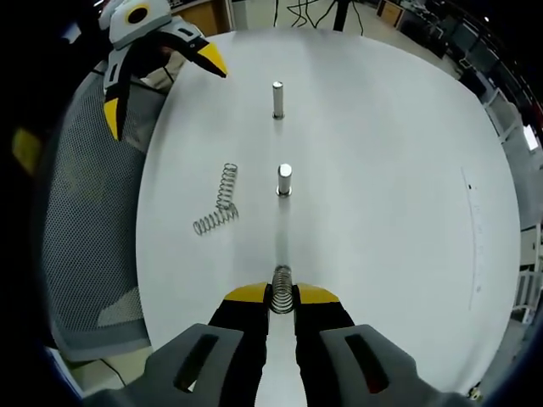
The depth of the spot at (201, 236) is 19.1 cm.
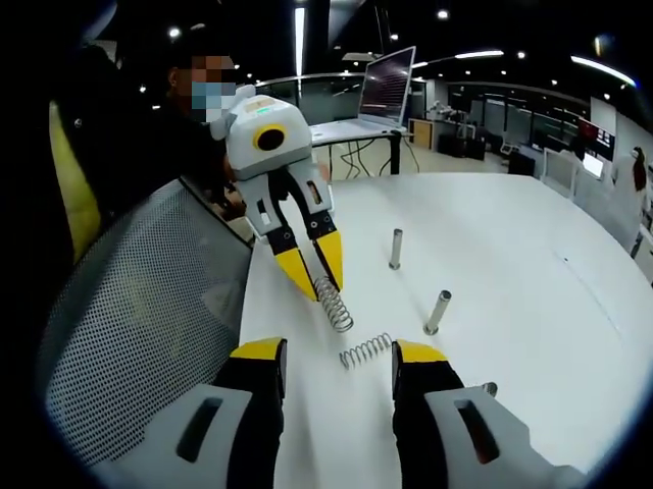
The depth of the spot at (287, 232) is 17.9 cm.
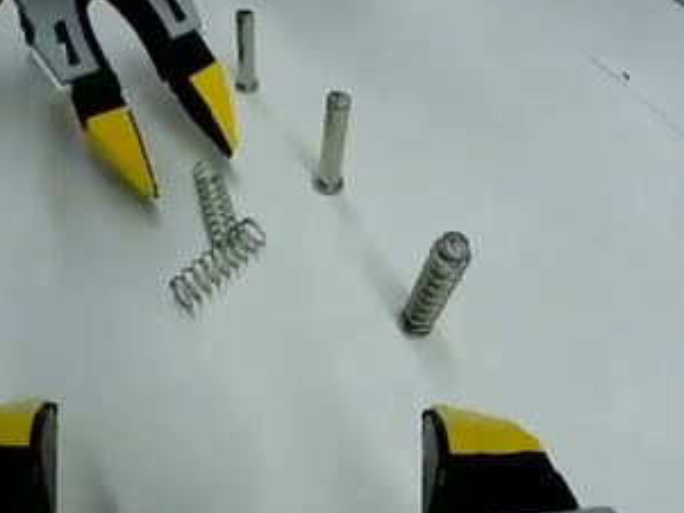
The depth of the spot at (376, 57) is 36.7 cm.
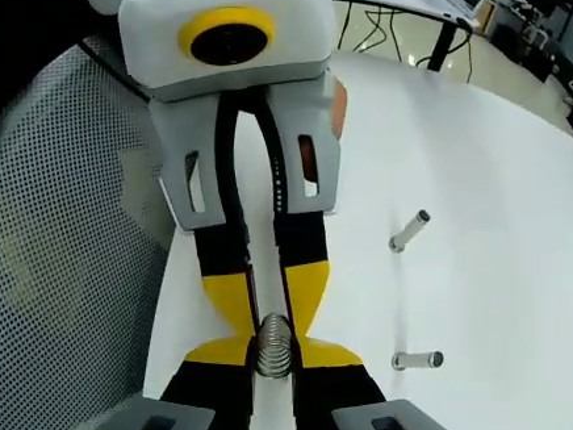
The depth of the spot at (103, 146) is 18.8 cm.
